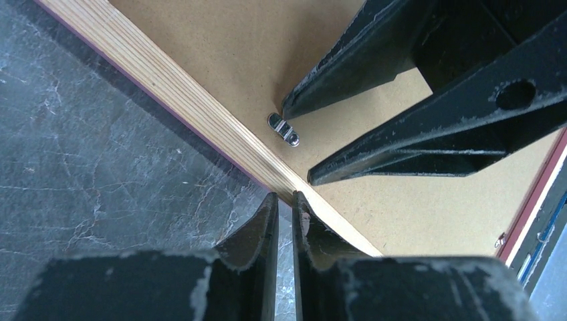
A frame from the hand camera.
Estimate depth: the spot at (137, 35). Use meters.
I'd estimate 0.105 meters.

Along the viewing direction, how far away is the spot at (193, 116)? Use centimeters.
12.0 centimeters or so.

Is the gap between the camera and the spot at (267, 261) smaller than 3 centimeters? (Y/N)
N.

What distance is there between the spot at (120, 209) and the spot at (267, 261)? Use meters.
Approximately 0.091 meters.

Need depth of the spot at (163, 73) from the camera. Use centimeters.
It's roughly 11.2 centimeters from the lens.

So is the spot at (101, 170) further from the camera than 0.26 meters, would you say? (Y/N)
N.

